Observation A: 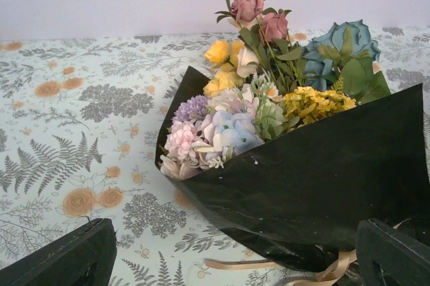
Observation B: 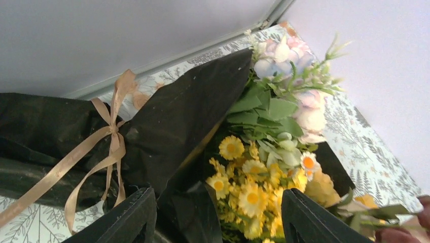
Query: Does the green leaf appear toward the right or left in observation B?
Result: Right
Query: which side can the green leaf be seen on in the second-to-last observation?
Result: Right
